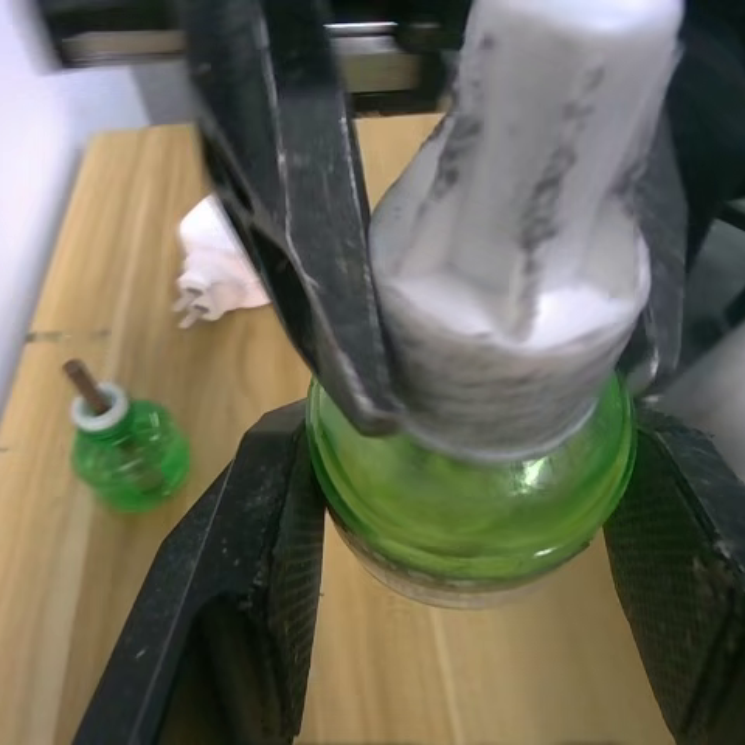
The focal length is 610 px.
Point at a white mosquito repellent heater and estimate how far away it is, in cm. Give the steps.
Location: (221, 269)
Endpoints: (180, 222), (225, 313)
Span in the image = √((225 - 180)² + (313 - 222)²) = 102 px
Physical span ≈ 5.3 cm
Depth = focal length · physical span / span in the image = 610 · 5.3 / 102 = 31.7 cm
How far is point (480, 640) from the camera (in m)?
0.232
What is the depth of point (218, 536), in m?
0.063
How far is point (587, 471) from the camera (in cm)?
6.6
